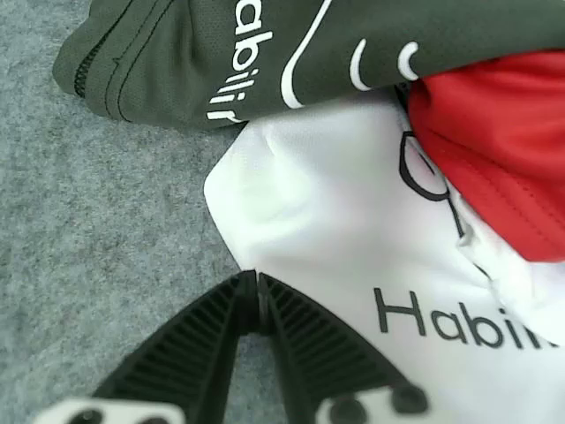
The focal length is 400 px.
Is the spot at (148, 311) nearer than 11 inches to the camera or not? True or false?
true
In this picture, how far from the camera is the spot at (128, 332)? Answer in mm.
Roughly 149 millimeters.
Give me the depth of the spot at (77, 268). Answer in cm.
The camera is 15.3 centimeters from the spot at (77, 268).
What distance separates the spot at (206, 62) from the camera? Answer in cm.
17.4 centimeters or so.
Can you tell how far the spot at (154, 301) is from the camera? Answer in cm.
I'd say 15.3 centimeters.
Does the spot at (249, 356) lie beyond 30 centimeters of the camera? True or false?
false
